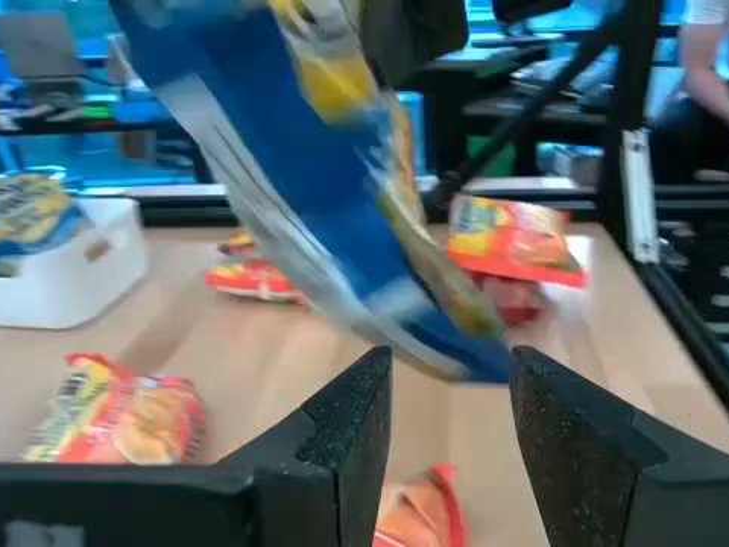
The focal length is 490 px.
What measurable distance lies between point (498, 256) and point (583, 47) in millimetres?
282

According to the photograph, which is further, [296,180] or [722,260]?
[722,260]

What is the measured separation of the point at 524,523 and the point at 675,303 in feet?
0.90

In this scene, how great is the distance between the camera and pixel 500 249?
397 millimetres

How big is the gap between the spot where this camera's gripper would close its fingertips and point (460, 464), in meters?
0.22

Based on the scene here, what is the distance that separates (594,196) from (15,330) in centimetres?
64.8

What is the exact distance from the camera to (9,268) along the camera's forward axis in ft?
1.57

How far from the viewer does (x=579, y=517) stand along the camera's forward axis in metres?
0.07

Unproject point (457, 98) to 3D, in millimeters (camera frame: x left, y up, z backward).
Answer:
(-186, 347, -961)

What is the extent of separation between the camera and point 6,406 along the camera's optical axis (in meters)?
0.39

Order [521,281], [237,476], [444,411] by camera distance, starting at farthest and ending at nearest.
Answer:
[521,281], [444,411], [237,476]

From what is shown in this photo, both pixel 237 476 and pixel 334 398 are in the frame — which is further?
pixel 334 398

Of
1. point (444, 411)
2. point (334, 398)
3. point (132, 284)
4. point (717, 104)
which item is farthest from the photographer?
point (717, 104)

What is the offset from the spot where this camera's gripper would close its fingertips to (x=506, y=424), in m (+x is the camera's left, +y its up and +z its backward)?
(-0.076, -0.081, -0.213)

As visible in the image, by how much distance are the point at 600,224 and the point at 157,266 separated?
535 mm

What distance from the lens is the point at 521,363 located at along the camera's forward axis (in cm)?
9.5

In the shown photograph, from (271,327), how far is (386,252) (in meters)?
0.37

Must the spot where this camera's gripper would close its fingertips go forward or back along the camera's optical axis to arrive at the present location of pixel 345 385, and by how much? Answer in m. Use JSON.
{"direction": "back", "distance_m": 0.024}

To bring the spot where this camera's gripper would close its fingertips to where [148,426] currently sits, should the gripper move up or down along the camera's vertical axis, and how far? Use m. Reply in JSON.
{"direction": "down", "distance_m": 0.072}

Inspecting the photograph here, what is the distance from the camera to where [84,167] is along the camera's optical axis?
3.17 meters

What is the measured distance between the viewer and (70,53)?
1.95m

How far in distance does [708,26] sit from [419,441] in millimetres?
1590

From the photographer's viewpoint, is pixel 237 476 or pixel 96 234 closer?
pixel 237 476

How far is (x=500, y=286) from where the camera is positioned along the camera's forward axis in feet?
1.33

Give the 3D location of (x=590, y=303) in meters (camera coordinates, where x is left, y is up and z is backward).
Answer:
(-0.209, -0.027, -0.438)

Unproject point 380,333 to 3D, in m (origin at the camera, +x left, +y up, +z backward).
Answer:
(-0.004, -0.012, -0.102)

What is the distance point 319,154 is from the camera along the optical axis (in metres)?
0.09
